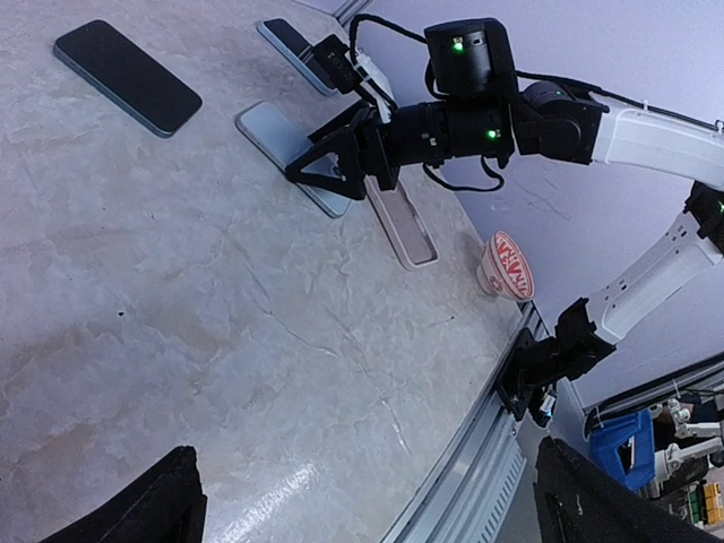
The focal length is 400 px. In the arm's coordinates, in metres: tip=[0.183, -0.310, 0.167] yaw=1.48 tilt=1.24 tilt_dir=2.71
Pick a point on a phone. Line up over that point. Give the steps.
Phone: at (96, 51)
Going straight down, the gripper lands at: (172, 488)
Error right in the picture ≈ -0.179 m
Error up in the picture ≈ 0.293 m
Picture right, in the arm's axes = (cos(yaw), sin(yaw)) = (cos(1.48), sin(1.48)) = (0.091, 0.996)
Picture up, in the arm's axes = (-sin(yaw), cos(yaw)) = (-0.996, 0.091)
Move = error right × picture right + error up × picture up = -0.179 × (0.091, 0.996) + 0.293 × (-0.996, 0.091) = (-0.308, -0.152) m
Target = tip + move = (0.183, -0.310) + (-0.308, -0.152) = (-0.125, -0.462) m
Length of the move = √((-0.308)² + (-0.152)²) = 0.343 m
Already lined up (within 0.02 m)? 0.343 ≥ 0.02, so no
